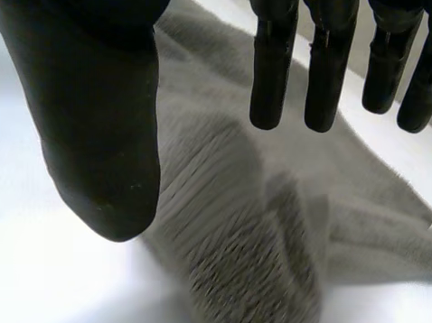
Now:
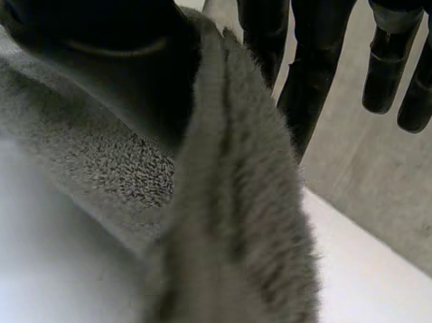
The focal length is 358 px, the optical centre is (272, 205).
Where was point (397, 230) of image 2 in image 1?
out of view
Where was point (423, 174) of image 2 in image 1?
out of view
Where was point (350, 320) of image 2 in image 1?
out of view
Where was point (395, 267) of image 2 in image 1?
out of view
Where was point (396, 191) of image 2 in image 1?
out of view
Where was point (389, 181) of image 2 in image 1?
out of view
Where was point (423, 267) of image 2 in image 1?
out of view
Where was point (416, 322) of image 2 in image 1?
out of view
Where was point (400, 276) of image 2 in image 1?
out of view
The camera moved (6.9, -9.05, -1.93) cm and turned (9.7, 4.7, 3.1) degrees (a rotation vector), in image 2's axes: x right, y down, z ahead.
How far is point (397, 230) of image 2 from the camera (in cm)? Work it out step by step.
In image 1: out of view, so can't triangulate
Depth by eye ≈ 71.1 cm
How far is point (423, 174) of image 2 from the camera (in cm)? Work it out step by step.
In image 1: out of view, so can't triangulate
Depth by eye ≈ 67.0 cm
